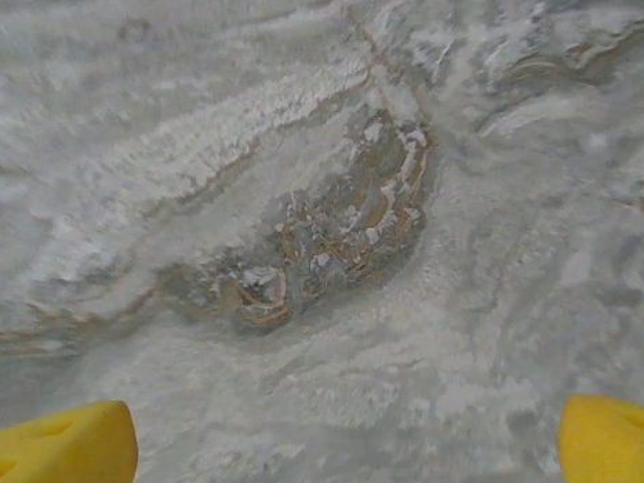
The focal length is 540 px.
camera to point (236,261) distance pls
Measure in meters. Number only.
0.20
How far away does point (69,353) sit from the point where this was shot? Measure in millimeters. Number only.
190
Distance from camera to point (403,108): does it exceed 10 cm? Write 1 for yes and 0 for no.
1
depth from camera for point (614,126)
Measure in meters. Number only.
0.21
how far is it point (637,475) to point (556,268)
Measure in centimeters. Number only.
13
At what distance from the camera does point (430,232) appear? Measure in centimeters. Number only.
20
